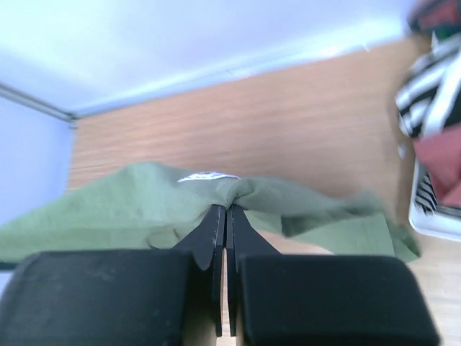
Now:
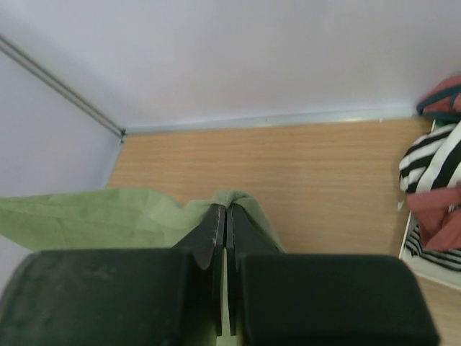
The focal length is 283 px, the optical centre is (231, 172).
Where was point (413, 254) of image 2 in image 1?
[425, 211]
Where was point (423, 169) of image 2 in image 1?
[428, 101]
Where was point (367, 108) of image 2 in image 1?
[348, 35]
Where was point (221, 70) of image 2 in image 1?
[159, 19]
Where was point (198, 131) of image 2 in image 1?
[155, 100]
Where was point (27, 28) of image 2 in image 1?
out of view
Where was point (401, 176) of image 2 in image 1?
[399, 114]
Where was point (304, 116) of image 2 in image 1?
[273, 59]
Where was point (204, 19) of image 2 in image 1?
out of view
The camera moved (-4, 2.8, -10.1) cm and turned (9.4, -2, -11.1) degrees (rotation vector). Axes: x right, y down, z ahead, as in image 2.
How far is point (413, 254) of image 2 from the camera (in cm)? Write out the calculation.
Match in image 1: (425, 211)
Lens distortion: small
Corrected for the turn = (425, 211) rotated by (-9.4, 2, 11.1) degrees = (433, 302)
Disparity in y = 302 − 254 = 48 px
Pixels from centre = 302 − 172 = 130 px
Depth = (focal length × move down − pixels from centre × move ahead) ÷ disparity = (283 × 2.8 − 130 × (-10.1)) ÷ 48 = (792.4 − (-1313)) ÷ 48 = 2105.4 ÷ 48 = 43.9 cm
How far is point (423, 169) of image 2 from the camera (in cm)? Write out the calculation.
Match in image 1: (428, 101)
Lens distortion: small
Corrected for the turn = (428, 101) rotated by (-9.4, 2, 11.1) degrees = (445, 187)
Disparity in x = 445 − 423 = 22 px
Pixels from centre = 445 − 231 = 214 px
Depth = (focal length × move right − pixels from centre × move ahead) ÷ disparity = (283 × (-4) − 214 × (-10.1)) ÷ 22 = (-1132 − (-2161.4)) ÷ 22 = 1029.4 ÷ 22 = 46.8 cm
